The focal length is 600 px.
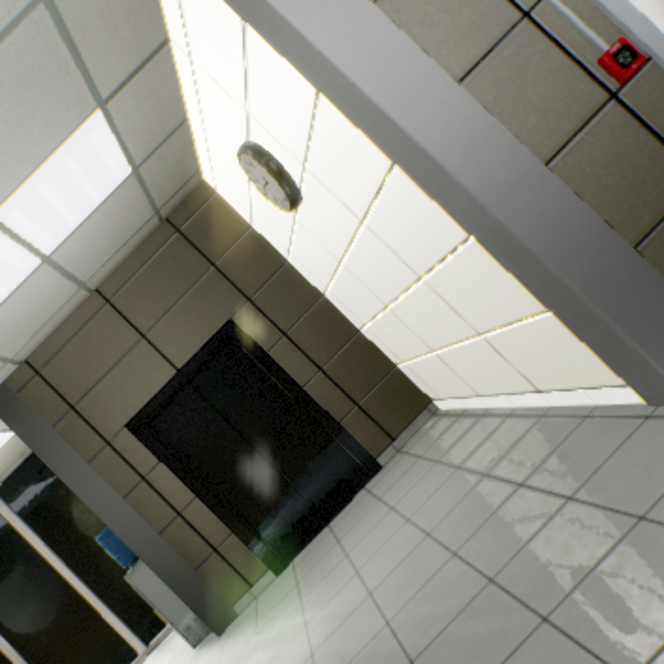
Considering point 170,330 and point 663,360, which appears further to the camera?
point 170,330

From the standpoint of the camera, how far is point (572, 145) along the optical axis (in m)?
2.76

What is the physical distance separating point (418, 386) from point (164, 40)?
3.78 meters

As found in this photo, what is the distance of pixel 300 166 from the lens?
12.9 ft

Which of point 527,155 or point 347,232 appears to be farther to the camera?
point 347,232

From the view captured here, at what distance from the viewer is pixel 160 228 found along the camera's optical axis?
6016 mm

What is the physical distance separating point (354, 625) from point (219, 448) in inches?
114

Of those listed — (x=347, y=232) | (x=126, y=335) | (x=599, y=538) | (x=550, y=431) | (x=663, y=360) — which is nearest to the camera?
(x=599, y=538)

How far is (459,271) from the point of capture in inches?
133

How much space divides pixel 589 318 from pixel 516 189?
2.06 feet

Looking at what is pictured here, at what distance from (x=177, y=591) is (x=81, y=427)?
1.87 m

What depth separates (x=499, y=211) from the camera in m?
2.65

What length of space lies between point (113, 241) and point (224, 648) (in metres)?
3.80

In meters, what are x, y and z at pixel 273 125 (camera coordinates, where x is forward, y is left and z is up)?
(3.72, 0.37, 1.22)

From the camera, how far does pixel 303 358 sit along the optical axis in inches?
237

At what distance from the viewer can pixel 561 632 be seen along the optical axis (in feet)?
6.71

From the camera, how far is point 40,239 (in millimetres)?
4278

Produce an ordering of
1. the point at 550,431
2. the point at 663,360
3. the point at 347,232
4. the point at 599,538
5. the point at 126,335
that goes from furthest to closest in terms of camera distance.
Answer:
the point at 126,335 → the point at 347,232 → the point at 550,431 → the point at 663,360 → the point at 599,538

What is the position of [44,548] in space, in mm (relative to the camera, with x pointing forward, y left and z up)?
(7996, 4175, -3135)

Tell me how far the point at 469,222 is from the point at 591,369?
981 millimetres

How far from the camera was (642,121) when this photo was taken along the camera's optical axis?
2.81 meters

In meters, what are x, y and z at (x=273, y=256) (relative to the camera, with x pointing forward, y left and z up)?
(6.12, 0.62, 0.73)

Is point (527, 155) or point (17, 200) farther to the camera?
point (17, 200)
